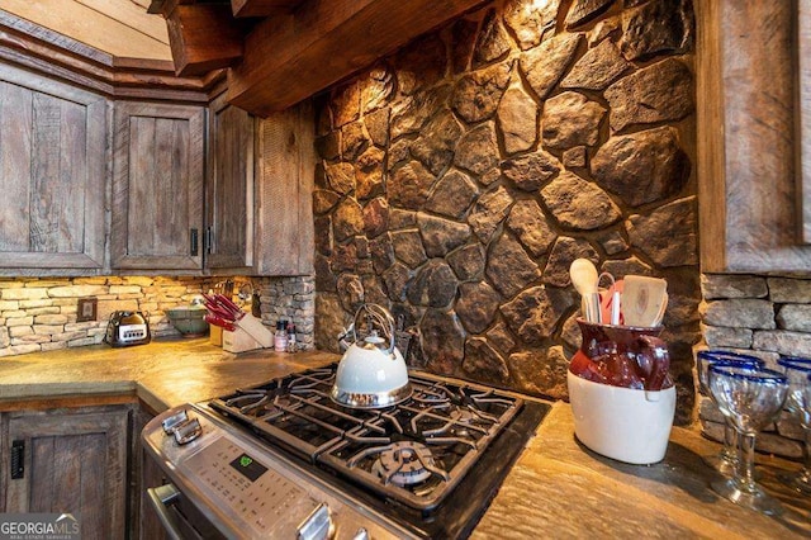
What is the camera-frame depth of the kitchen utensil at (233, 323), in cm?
173.3
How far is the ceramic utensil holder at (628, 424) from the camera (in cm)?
68.0
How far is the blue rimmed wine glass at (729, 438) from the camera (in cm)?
68.6
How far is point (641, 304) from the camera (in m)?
0.752
